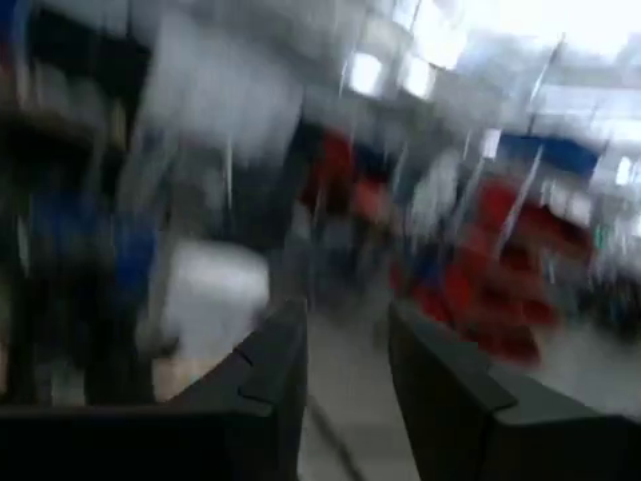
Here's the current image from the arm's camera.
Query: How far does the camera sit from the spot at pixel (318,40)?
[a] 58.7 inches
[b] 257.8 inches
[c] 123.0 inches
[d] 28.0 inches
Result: c
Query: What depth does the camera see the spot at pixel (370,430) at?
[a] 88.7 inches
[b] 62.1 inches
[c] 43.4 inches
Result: a
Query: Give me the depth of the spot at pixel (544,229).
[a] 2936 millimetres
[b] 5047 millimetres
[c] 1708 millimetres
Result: a
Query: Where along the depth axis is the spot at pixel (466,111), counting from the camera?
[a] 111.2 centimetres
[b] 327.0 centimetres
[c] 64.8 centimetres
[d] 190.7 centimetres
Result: b
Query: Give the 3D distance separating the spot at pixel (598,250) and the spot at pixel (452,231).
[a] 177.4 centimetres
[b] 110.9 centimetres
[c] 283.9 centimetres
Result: b
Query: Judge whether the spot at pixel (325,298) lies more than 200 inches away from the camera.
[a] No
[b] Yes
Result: a
